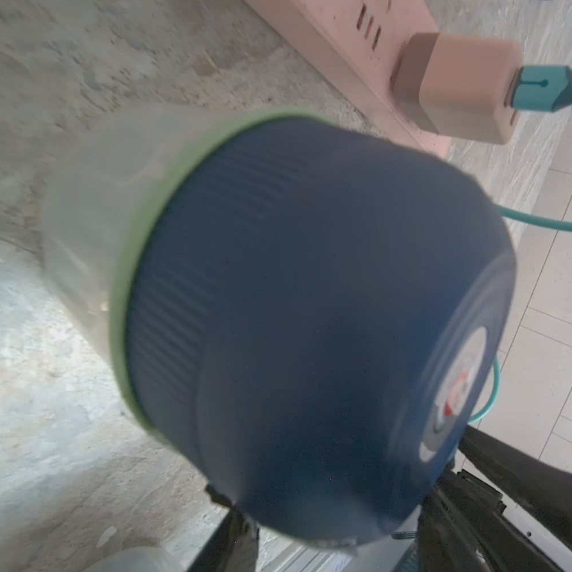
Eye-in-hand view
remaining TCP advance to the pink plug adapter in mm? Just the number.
107

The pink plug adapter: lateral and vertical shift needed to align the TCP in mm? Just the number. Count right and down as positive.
[47, -92]

